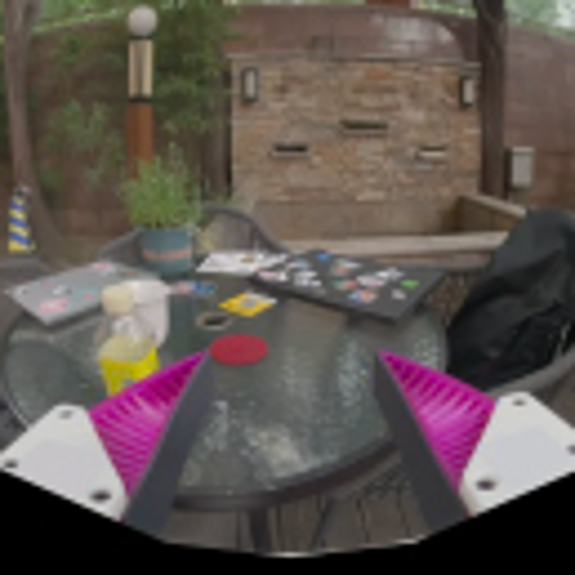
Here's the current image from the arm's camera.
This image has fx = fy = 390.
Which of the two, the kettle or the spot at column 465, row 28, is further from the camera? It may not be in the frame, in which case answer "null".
null
What is the depth value of the spot at column 443, row 135?
Around 10.6 ft
